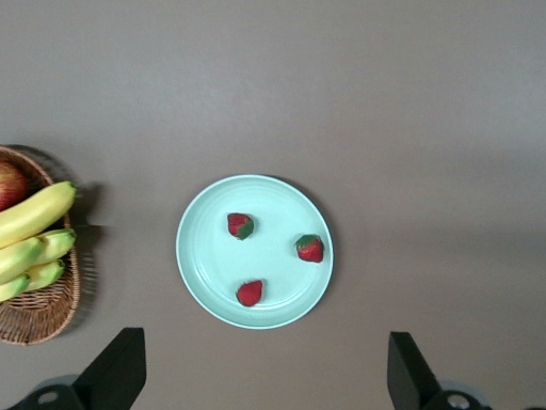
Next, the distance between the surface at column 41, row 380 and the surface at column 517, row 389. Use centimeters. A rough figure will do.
68cm

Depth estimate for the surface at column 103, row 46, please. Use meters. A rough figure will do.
0.52m

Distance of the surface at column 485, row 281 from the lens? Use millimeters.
494mm

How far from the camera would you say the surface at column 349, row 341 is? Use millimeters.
540mm

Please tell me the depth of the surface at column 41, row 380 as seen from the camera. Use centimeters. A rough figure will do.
64cm

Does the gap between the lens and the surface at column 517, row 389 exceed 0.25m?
yes

